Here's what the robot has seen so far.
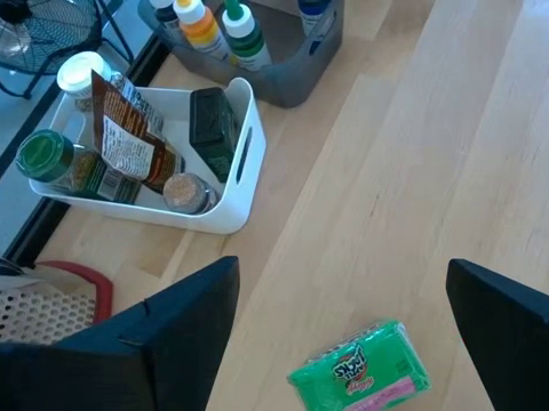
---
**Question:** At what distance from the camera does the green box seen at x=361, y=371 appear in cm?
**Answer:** 27.3

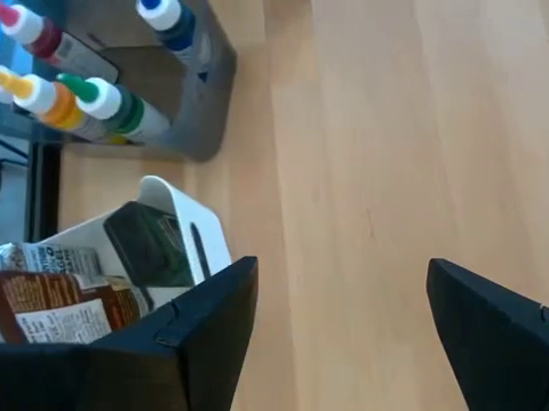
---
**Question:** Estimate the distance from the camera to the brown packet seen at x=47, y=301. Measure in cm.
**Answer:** 27.4

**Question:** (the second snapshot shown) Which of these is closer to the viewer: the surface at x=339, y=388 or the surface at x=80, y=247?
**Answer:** surface at x=339, y=388

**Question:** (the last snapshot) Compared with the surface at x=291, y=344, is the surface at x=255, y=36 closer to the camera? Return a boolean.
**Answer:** false

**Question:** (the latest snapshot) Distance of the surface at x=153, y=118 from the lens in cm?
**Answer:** 32.7

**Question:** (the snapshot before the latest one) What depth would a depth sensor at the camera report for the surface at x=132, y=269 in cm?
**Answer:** 39.2

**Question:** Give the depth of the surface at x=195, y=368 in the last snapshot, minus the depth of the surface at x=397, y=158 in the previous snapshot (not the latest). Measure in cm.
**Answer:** -30.3

